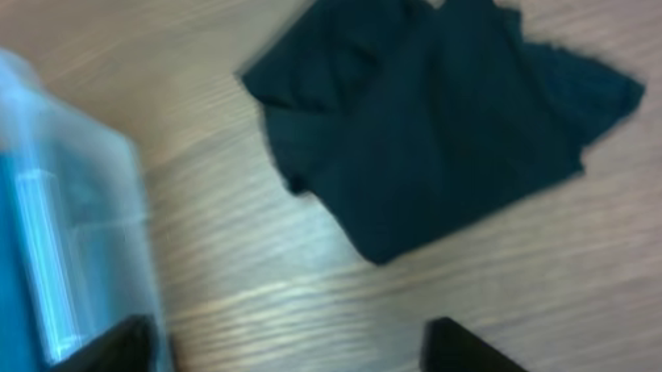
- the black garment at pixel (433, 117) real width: 20.6 cm.
